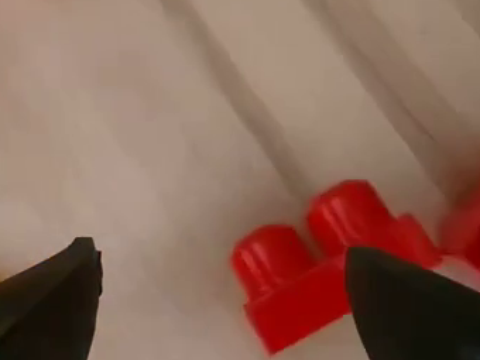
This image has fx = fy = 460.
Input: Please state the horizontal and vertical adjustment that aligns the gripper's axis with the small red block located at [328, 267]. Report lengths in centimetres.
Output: right: 3.6, down: 2.0
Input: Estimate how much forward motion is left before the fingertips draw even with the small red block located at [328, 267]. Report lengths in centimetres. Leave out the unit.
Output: 3.6
